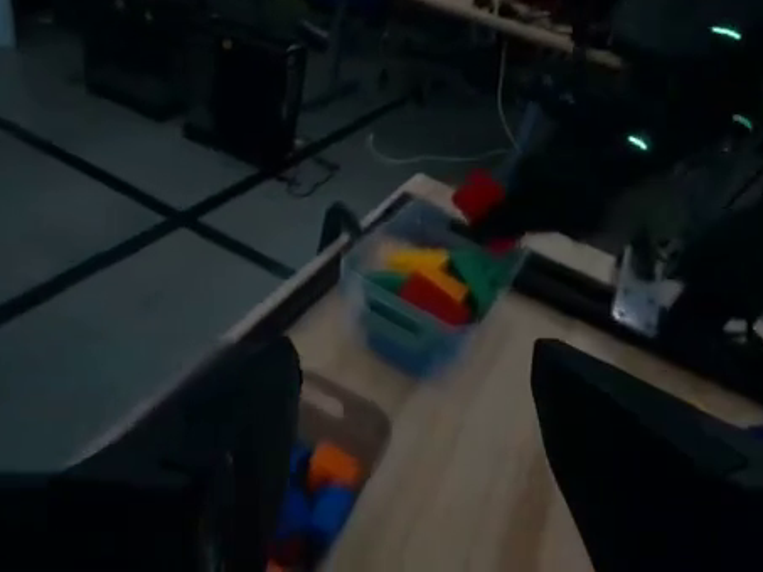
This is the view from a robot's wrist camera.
<question>The small wooden block seen at (334, 470): left or right of the hand?</question>
<answer>left</answer>
<question>How far in the gripper's pointing direction does the small wooden block seen at (334, 470) lie beyond the fingertips in centimeters? Digits only.</question>
<answer>21.1</answer>
<question>Gripper vs the small wooden block seen at (334, 470) in the camera picture: move up or move down to point straight at it?</question>
<answer>down</answer>
<question>How distant is the yellow brick seen at (447, 283) from the gripper fingertips in centimeters? Digits only.</question>
<answer>43.5</answer>
